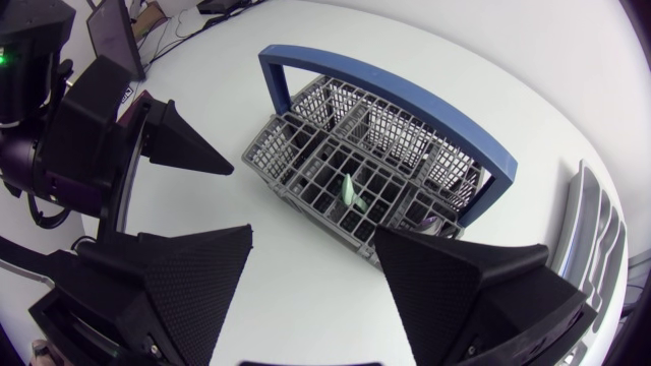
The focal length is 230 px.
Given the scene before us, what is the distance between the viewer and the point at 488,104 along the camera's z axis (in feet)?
1.160

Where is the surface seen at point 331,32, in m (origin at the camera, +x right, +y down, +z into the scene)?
(0.038, -0.353, 0.510)

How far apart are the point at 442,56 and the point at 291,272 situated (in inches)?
20.91

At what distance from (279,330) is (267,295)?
0.054 m

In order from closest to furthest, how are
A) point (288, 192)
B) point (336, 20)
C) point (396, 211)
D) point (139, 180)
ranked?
1. point (396, 211)
2. point (288, 192)
3. point (139, 180)
4. point (336, 20)

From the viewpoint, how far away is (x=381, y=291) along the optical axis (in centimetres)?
26.0

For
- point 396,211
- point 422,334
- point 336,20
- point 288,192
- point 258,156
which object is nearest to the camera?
point 422,334

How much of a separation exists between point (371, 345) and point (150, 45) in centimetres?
132.2

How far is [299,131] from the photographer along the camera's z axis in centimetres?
23.4

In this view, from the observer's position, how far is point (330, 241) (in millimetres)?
300

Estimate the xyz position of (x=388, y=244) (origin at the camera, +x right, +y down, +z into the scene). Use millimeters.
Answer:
(32, 33, 97)

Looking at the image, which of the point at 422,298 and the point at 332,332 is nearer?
the point at 422,298

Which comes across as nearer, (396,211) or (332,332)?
(396,211)

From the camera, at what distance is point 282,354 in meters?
0.237

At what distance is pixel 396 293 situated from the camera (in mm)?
87

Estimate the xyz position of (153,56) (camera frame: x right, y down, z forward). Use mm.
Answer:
(-669, -472, 688)

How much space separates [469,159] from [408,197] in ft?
0.262

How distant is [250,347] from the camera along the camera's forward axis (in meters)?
0.245

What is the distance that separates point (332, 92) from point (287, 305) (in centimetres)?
27.6

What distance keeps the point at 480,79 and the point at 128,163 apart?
0.583 metres

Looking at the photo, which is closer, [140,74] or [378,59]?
[378,59]

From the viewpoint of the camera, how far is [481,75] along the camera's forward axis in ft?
1.271

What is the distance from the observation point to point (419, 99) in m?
0.113
